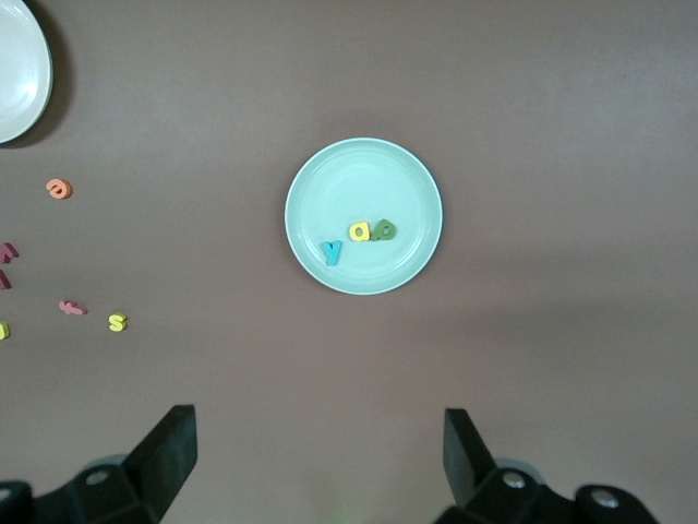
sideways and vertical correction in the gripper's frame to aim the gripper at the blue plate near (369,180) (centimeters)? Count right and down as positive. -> (3.7, -12.1)
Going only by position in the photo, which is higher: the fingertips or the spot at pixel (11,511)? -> The fingertips
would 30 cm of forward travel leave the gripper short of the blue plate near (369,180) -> Yes
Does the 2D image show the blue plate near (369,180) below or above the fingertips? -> Above
